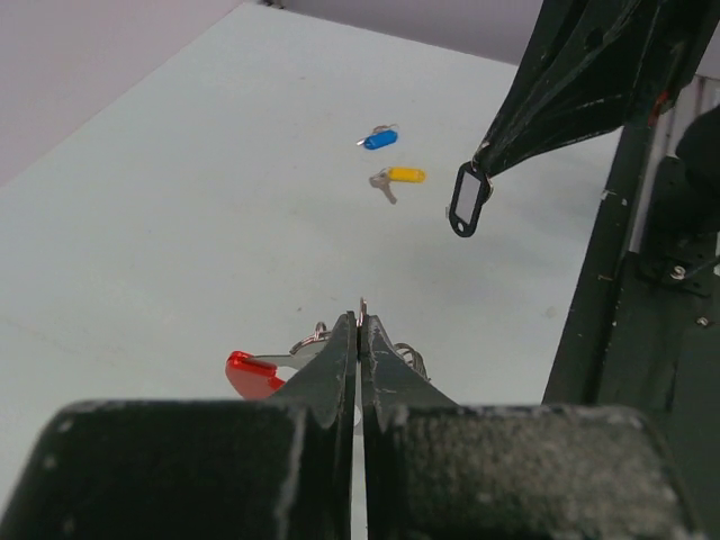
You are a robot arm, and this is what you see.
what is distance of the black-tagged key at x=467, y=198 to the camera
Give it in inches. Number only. 10.1
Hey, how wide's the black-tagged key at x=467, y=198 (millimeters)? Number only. 19
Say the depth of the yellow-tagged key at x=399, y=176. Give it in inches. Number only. 21.9
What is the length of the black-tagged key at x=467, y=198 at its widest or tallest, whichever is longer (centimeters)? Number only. 4.0
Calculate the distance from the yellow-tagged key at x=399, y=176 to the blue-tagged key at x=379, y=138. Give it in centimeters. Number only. 7.6
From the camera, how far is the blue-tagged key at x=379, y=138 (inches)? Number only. 23.5
